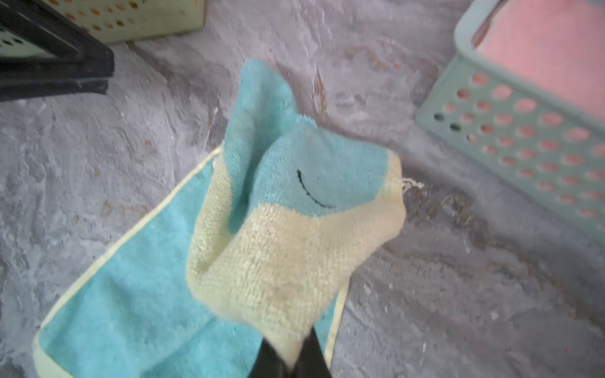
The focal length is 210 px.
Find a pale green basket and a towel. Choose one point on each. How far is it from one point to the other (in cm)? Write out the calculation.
Pale green basket: pixel (116, 21), depth ≈ 23.4 cm
Towel: pixel (167, 319), depth ≈ 18.2 cm
Offset in the image plane ≈ 29.2 cm
Depth offset = 23.4 - 18.2 = 5.2 cm
Total distance = √(offset in the image plane² + depth offset²) = √(29.2² + 5.2²) = 29.7 cm
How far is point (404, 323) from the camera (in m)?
0.167
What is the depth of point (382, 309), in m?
0.171
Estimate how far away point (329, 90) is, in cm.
22.2
